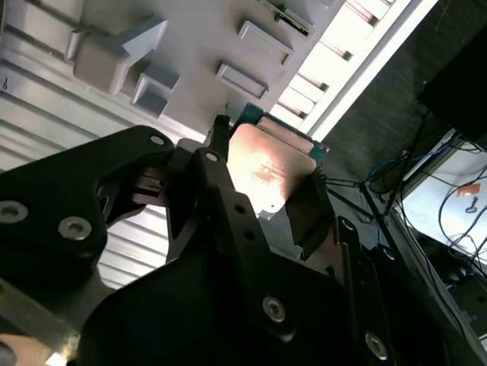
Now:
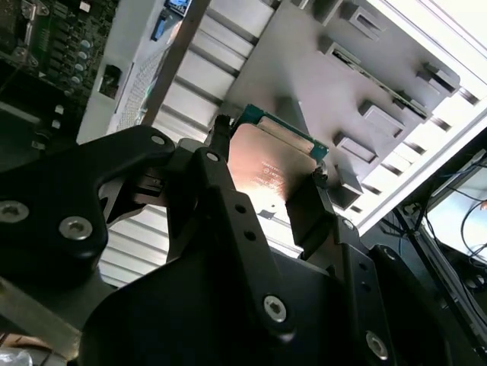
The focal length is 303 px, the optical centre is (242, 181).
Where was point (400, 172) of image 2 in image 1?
[306, 116]
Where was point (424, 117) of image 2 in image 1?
[307, 35]
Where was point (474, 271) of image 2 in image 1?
[456, 263]
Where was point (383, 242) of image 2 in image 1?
[361, 233]
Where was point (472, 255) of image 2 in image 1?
[452, 245]
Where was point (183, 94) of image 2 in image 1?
[34, 15]
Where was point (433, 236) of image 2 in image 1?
[408, 224]
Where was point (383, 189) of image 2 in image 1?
hidden
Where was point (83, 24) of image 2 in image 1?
out of view
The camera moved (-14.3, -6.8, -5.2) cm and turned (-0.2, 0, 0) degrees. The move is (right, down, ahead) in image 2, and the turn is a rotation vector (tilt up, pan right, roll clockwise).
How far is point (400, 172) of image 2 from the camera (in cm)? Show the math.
Match in image 1: (306, 116)
Lens distortion: small
With the camera's turn undone = (306, 116) rotated by (0.2, 0, 0) degrees = (306, 115)
Parallax in x = 306 − 400 = -94 px
Pixels from centre = 306 − 242 = 64 px
Depth = (focal length × move right − pixels from centre × move ahead) ÷ parallax = (303 × (-14.3) − 64 × (-5.2)) ÷ (-94) = (-4332.9 − (-332.8)) ÷ (-94) = -4000.1 ÷ (-94) = 42.6 cm
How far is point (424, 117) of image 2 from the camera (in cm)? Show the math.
Match in image 1: (307, 35)
Lens distortion: small
With the camera's turn undone = (307, 35) rotated by (0.2, 0, 0) degrees = (307, 34)
Parallax in x = 307 − 424 = -117 px
Pixels from centre = 307 − 242 = 65 px
Depth = (focal length × move right − pixels from centre × move ahead) ÷ parallax = (303 × (-14.3) − 65 × (-5.2)) ÷ (-117) = (-4332.9 − (-338)) ÷ (-117) = -3994.9 ÷ (-117) = 34.1 cm
